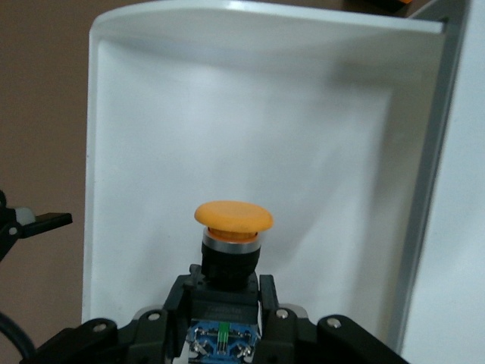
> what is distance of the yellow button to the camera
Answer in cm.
13.9
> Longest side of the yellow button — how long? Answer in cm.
3.7
